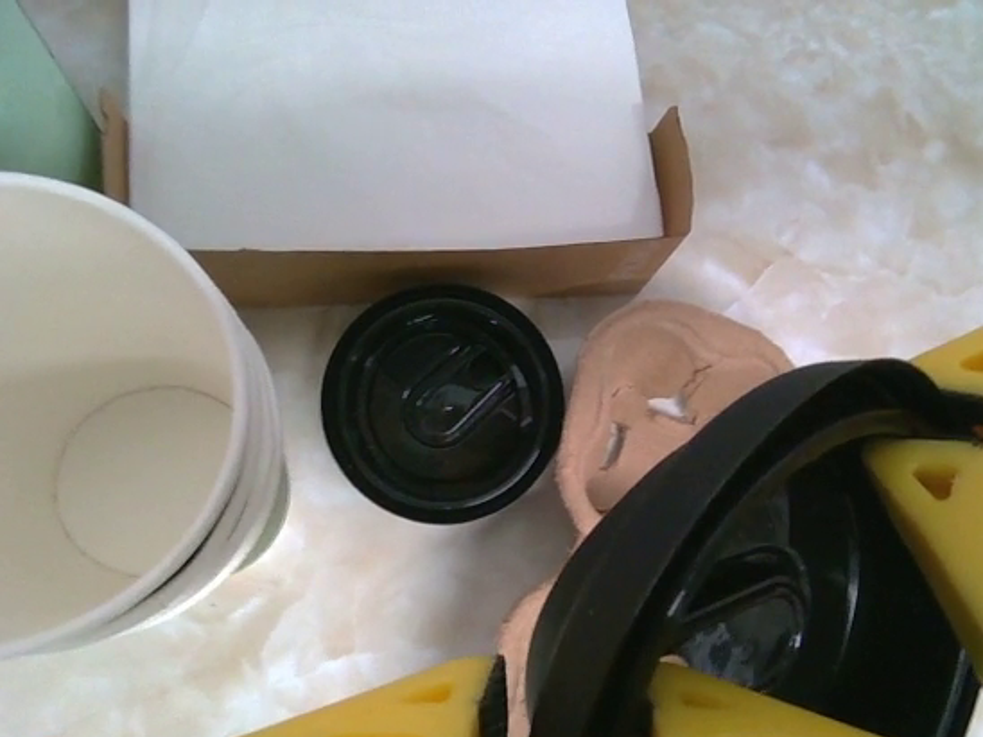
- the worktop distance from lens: 0.38 m
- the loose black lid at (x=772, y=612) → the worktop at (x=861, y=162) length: 0.34 m
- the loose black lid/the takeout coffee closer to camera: the loose black lid
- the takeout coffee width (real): 0.09 m
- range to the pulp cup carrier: 0.32 m
